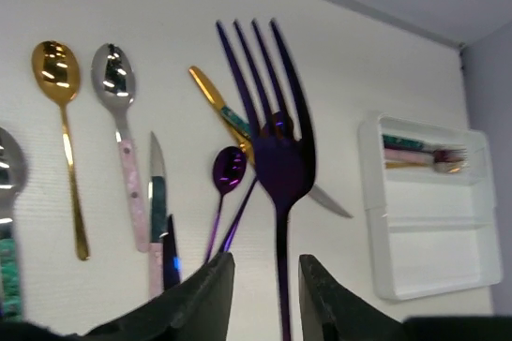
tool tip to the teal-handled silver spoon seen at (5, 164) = 0.284 meters
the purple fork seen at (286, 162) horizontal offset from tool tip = 0.008 meters to the right
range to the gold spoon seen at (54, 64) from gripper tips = 0.320 meters
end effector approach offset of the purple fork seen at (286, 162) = 0.033 meters
